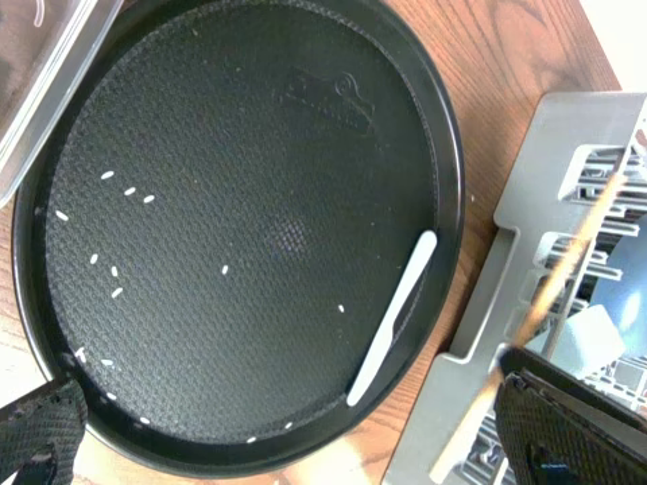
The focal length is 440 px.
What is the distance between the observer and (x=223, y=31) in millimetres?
262

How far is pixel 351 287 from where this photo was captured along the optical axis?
0.376 meters

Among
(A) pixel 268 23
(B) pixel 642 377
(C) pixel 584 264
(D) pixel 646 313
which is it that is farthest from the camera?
(B) pixel 642 377

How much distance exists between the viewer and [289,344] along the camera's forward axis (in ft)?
1.133

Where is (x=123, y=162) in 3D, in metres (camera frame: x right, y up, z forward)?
(-0.114, 0.046, 0.242)

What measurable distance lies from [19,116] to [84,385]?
156mm

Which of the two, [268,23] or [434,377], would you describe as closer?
[268,23]

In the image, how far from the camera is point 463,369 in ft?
1.453

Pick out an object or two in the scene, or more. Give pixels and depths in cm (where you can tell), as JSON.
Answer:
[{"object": "clear tub", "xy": [18, 121]}, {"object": "white spoon", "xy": [392, 317], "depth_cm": 40.9}]

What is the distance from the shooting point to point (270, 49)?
11.22 inches

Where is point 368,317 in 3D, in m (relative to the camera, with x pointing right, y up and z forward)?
(0.039, -0.067, 0.396)

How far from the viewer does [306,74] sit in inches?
12.02

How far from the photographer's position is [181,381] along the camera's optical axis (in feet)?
0.960

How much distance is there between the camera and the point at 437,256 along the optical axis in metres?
0.435

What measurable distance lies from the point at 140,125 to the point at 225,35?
7.8cm

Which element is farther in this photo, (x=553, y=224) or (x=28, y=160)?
(x=553, y=224)

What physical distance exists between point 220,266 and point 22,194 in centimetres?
12.6

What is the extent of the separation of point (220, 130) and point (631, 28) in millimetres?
521
